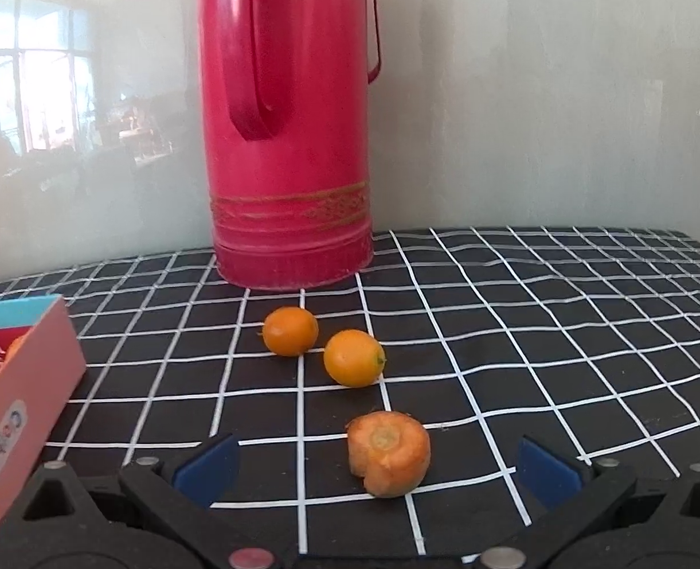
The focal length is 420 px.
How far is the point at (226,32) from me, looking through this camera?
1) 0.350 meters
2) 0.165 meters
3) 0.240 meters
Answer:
3
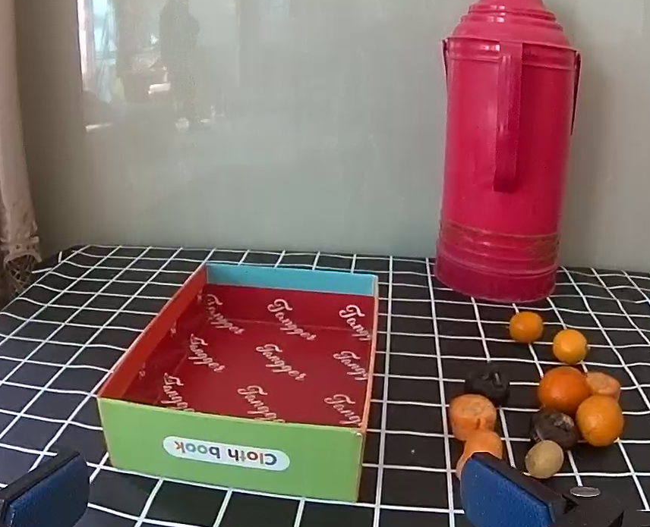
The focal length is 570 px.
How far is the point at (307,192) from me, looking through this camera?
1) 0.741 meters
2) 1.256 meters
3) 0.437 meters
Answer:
1
